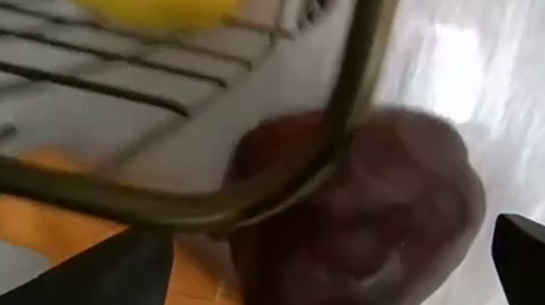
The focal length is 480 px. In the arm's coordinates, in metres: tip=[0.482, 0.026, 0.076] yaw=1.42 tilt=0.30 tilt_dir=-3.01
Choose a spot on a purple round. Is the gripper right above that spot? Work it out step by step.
Purple round: pixel (358, 220)
Spot straight below the gripper: (334, 228)
Error right in the picture ≈ 0.006 m
Error up in the picture ≈ 0.003 m
Picture right, in the arm's axes = (cos(yaw), sin(yaw)) = (cos(1.42), sin(1.42)) = (0.150, 0.989)
Picture up, in the arm's axes = (-sin(yaw), cos(yaw)) = (-0.989, 0.150)
Move = error right · picture right + error up · picture up = 0.006 · (0.150, 0.989) + 0.003 · (-0.989, 0.150) = (-0.002, 0.006) m
Goal = tip + move = (0.482, 0.026) + (-0.002, 0.006) = (0.480, 0.032) m
Length of the move = √((-0.002)² + 0.006²) = 0.006 m
Lined up (within 0.02 m)? 0.006 < 0.02, so yes
